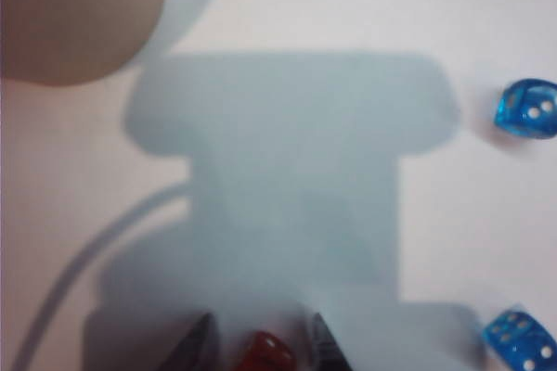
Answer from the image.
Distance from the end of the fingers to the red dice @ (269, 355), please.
Roughly 0.013 m

